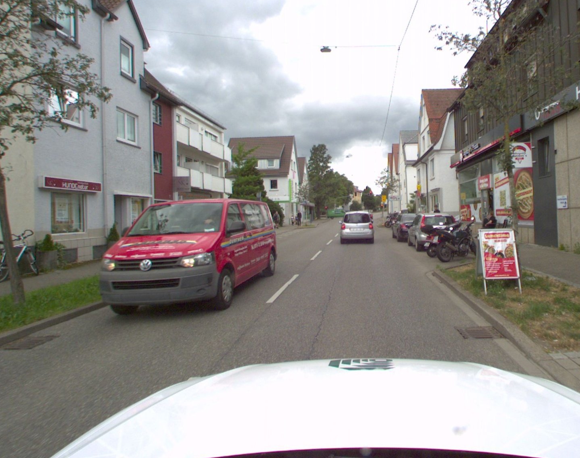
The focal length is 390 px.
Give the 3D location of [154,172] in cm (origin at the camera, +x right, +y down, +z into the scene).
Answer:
(-616, -268, 1976)

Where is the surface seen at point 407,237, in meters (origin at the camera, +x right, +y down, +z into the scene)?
(5.93, 0.42, 18.79)

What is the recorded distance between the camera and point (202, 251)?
686cm

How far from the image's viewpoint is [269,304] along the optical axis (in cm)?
689

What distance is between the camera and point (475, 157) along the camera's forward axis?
1931 cm

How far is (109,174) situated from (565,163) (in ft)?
53.1

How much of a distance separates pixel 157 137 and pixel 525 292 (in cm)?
1812

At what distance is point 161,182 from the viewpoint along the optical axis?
2052cm

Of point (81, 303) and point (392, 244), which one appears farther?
point (392, 244)

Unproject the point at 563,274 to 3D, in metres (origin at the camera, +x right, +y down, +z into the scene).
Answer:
(5.76, 0.97, 7.40)

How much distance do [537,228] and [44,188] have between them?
1609 centimetres

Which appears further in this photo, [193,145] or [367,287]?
[193,145]

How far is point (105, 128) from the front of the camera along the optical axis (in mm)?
16190

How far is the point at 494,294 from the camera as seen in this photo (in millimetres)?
6103

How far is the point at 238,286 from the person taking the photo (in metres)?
7.39

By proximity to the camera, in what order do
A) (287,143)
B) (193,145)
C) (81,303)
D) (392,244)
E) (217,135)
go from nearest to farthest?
(81,303) < (392,244) < (193,145) < (217,135) < (287,143)

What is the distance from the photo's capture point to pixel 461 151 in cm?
2056

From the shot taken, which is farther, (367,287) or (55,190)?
(55,190)

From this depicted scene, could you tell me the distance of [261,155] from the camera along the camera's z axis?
5461 cm

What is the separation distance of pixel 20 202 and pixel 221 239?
7.94 meters

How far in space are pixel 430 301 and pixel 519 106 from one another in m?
3.99

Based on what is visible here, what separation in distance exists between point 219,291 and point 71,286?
14.1ft

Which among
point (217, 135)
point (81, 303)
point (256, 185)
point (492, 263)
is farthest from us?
point (256, 185)
